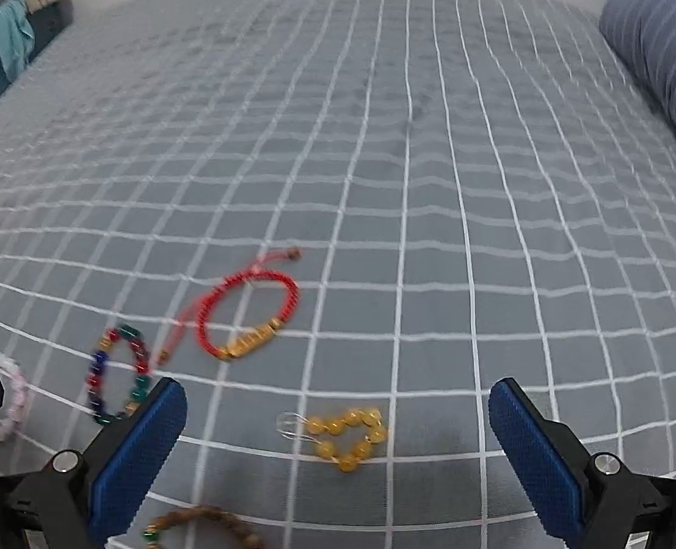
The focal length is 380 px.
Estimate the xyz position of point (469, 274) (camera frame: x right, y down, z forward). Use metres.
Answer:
(0.091, 0.000, 0.249)

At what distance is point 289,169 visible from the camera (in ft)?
1.075

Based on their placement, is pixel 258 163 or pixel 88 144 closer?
pixel 258 163

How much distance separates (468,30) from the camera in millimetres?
546

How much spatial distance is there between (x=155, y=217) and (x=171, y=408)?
0.243 metres

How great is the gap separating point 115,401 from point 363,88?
1.378 feet

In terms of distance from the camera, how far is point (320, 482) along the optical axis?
0.169 metres

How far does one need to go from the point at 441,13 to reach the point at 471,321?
0.633 meters

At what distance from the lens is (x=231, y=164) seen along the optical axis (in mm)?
337

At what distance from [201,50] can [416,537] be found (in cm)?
71.6

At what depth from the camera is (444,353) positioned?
212mm

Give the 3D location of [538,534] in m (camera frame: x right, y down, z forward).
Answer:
(0.105, 0.136, 0.141)

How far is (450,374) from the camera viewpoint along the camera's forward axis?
20.3 cm

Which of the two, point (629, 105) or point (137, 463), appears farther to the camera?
point (629, 105)

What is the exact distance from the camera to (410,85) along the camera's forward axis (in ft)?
1.412

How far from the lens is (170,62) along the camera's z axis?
532 mm

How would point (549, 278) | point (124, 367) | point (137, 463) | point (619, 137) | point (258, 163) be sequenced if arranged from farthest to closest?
point (619, 137)
point (258, 163)
point (549, 278)
point (124, 367)
point (137, 463)

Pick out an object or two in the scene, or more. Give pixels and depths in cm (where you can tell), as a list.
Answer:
- multicoloured bracelet (118, 383)
- grey checked bedspread (424, 156): 33.7 cm
- red cord bracelet (250, 318)
